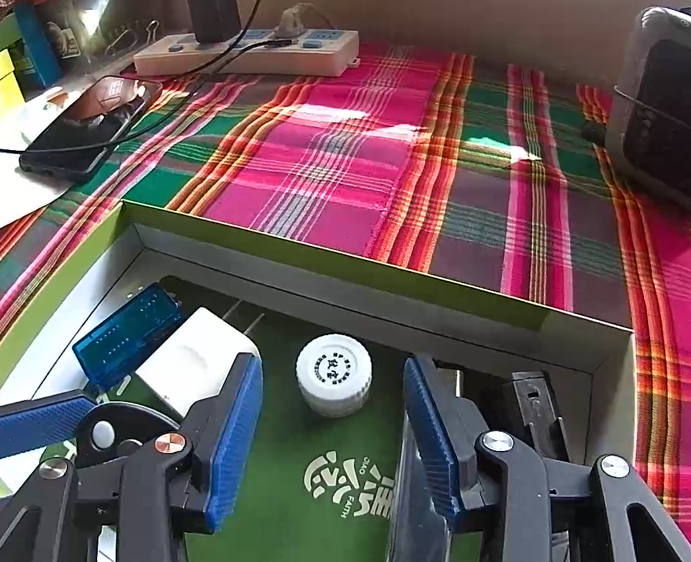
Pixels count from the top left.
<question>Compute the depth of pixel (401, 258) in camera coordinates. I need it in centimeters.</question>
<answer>20.0 centimeters</answer>
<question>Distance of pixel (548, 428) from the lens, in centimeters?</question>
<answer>12.0 centimeters</answer>
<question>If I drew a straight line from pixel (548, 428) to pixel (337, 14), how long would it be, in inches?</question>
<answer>19.4 inches</answer>
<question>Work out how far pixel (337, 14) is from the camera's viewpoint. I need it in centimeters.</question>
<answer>42.7 centimeters</answer>
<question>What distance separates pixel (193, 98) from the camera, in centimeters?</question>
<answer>32.7 centimeters</answer>
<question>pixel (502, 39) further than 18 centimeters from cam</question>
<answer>yes</answer>
